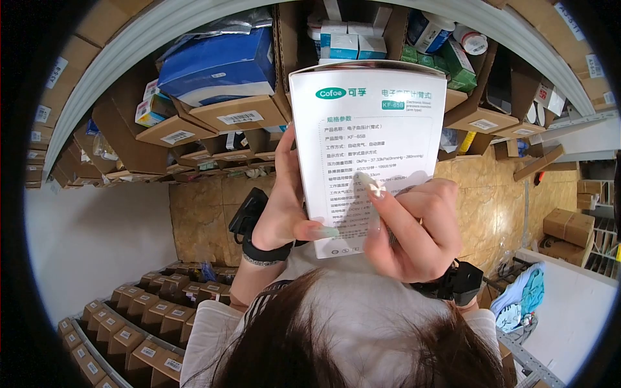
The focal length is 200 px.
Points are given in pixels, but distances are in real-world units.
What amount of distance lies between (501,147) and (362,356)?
2.06 meters

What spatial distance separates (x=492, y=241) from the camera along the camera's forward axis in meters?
1.46

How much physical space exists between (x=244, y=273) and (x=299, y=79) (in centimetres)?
25.5

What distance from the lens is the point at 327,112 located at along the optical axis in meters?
0.11

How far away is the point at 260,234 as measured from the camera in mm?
204

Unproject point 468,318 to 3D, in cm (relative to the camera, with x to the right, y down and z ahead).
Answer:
(19.8, 16.9, 18.9)

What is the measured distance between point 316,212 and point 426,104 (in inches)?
4.50

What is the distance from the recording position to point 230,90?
7.95 inches

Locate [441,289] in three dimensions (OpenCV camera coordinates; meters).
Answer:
(0.116, 0.093, 0.166)

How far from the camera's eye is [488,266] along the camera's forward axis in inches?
58.32

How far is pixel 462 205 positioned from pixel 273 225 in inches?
66.60

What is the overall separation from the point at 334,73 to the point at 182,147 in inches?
25.18

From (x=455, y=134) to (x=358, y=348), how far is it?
0.61m

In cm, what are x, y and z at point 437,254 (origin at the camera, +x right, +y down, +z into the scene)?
(7.6, 3.9, 12.1)

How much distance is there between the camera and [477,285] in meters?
0.13

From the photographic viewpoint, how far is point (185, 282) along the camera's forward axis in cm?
87.0

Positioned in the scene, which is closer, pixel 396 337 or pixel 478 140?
pixel 396 337

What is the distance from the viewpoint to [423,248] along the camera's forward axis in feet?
0.40

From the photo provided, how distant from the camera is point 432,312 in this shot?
159 mm
